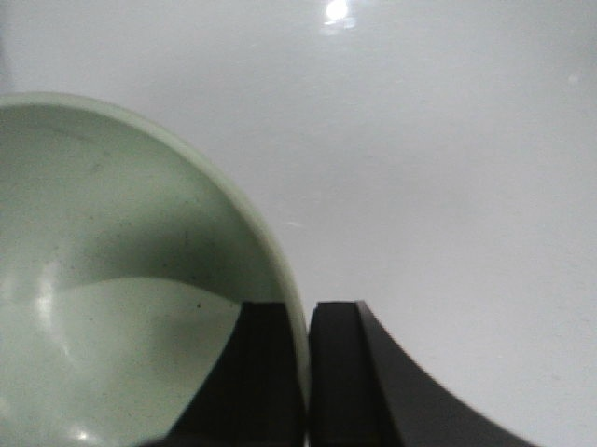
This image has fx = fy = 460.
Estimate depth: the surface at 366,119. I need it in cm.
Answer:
Roughly 28.8 centimetres from the viewpoint.
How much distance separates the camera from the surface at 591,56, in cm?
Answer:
Somewhere near 27.6 centimetres.
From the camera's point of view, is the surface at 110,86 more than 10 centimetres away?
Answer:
yes
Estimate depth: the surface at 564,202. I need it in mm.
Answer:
Close to 268 millimetres.
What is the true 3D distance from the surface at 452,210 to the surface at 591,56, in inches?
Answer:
It comes to 4.9 inches.
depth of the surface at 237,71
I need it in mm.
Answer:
About 302 millimetres from the camera.
